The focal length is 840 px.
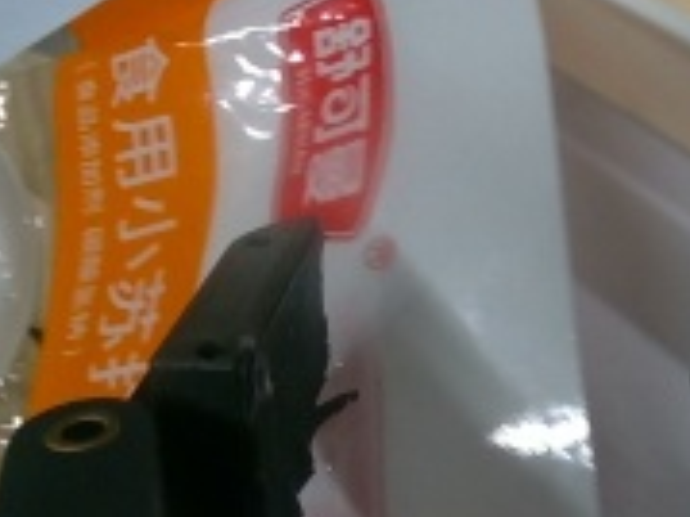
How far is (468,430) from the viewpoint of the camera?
11.1cm

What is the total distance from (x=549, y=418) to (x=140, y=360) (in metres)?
0.06

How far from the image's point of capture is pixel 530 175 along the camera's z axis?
111mm

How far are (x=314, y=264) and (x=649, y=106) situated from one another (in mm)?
84

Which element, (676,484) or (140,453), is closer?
(140,453)

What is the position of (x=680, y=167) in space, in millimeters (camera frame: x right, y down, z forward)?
(66, -18, 159)

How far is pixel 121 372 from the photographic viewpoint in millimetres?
128

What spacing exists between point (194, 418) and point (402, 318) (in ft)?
0.16

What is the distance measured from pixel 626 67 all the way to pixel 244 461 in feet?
0.32

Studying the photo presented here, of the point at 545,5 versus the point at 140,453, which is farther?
the point at 545,5

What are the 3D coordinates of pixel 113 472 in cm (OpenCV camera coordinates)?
(-1.7, 1.6, 6.5)

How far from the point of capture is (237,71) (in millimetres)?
144

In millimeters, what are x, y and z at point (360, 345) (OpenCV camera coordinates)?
(3, 12, 121)

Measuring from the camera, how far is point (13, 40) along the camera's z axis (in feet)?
0.86

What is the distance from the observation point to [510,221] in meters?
0.11

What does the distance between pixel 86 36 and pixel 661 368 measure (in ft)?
0.40

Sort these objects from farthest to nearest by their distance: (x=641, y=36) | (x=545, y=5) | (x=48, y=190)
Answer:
(x=48, y=190) → (x=545, y=5) → (x=641, y=36)

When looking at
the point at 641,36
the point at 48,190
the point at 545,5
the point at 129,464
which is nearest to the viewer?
the point at 129,464

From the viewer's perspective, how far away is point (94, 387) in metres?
0.13

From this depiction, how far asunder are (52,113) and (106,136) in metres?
0.02

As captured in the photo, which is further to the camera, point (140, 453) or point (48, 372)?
point (48, 372)

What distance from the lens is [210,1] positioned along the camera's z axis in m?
0.15

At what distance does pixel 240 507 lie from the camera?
0.07 meters
